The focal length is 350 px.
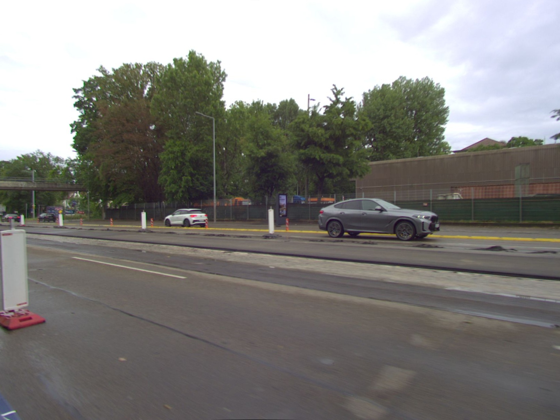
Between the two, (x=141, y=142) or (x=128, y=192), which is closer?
(x=141, y=142)

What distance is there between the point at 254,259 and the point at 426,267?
4.59m

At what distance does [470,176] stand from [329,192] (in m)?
20.5

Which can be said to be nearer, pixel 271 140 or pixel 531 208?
pixel 531 208

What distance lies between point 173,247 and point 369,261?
8.14 meters

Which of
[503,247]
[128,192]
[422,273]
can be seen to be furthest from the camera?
[128,192]

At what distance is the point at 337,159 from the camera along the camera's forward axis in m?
26.9

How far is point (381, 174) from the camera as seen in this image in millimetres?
48071

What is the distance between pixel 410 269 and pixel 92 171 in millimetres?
54600

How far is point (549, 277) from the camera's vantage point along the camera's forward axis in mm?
6899

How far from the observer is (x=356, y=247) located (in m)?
11.5

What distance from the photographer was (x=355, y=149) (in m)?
29.6

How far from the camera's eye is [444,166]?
4335cm

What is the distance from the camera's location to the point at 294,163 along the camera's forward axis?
35468mm

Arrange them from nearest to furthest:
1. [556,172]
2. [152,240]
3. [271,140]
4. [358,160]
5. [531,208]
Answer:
1. [152,240]
2. [531,208]
3. [358,160]
4. [271,140]
5. [556,172]

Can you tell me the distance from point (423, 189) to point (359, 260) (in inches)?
1542

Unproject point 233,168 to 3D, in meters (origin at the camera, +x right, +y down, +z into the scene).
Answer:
(-6.32, -5.55, 47.27)

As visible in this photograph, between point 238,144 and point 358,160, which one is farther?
point 238,144

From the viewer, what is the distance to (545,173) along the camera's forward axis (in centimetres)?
3768

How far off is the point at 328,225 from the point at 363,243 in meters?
2.51

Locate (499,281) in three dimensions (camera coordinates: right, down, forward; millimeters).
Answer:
(4112, 1305, 6842)

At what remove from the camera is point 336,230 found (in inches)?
603

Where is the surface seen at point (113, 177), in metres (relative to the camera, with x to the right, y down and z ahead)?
(-23.29, -4.37, 47.56)
